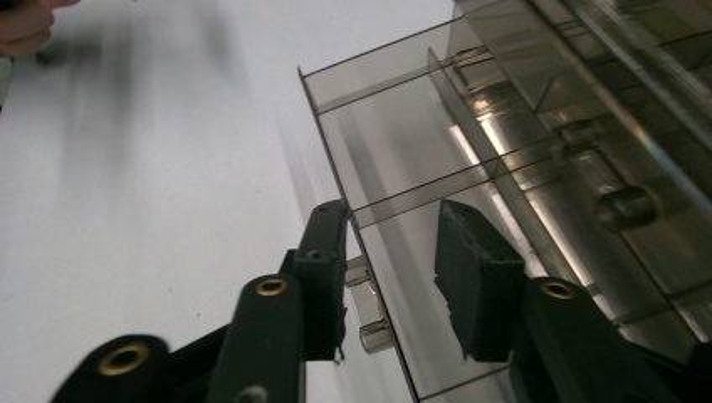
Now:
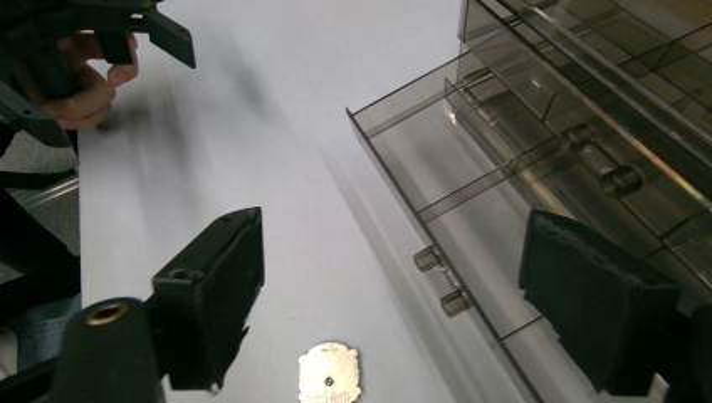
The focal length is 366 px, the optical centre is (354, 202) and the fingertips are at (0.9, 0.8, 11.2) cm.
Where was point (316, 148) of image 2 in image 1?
[274, 117]
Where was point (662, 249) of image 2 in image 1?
[667, 309]
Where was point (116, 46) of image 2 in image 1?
out of view
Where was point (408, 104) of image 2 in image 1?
[380, 78]
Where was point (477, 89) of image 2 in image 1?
[470, 71]
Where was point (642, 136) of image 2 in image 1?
[673, 149]
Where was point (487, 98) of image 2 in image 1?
[482, 87]
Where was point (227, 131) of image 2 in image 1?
[180, 84]
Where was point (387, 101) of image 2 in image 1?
[351, 65]
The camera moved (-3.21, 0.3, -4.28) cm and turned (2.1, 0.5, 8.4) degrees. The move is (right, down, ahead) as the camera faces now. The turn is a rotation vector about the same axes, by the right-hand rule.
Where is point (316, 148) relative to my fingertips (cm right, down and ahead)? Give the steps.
In image 1: (274, 117)
Lens distortion: small
With the camera's turn undone = (274, 117) rotated by (-2.1, -0.5, -8.4) degrees = (261, 144)
Parallax in x = 261 - 316 = -55 px
Pixels from centre = 261 - 354 = -93 px
Depth = (focal length · move right - pixels from centre · move ahead) / parallax = (366 · (-3.21) - (-93) · (-4.28)) / (-55) = (-1174.86 - 398.04) / (-55) = -1572.9 / (-55) = 28.6 cm
Right of the camera = (x - centre x) · depth / focal length = (316 - 354) · 28.6 / 366 = -3.0 cm
Down from the camera = (y - centre y) · depth / focal length = (148 - 202) · 28.6 / 366 = -4.2 cm
From the fingertips = (right, down, depth) - fingertips = (-3.0, -4.2, 28.6) - (0.9, 0.8, 11.2) = (-3.9, -5.0, 17.4) cm
Between the fingers? no
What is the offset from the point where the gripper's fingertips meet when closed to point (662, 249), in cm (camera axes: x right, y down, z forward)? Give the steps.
In image 1: (667, 309)
Lens distortion: small
With the camera's turn undone = (667, 309) rotated by (-2.1, -0.5, -8.4) degrees = (678, 276)
Parallax in y = 276 - 249 = 27 px
Pixels from centre = 276 - 202 = 74 px
Depth = (focal length · move down - pixels from centre · move ahead) / parallax = (366 · 0.3 - 74 · (-4.28)) / 27 = (109.8 - (-316.72)) / 27 = 426.52 / 27 = 15.8 cm
Right of the camera ≈ 13.5 cm
Down from the camera ≈ 2.0 cm
From the fingertips = (right, down, depth) - fingertips = (13.5, 2.0, 15.8) - (0.9, 0.8, 11.2) = (12.6, 1.2, 4.6) cm
Between the fingers? no
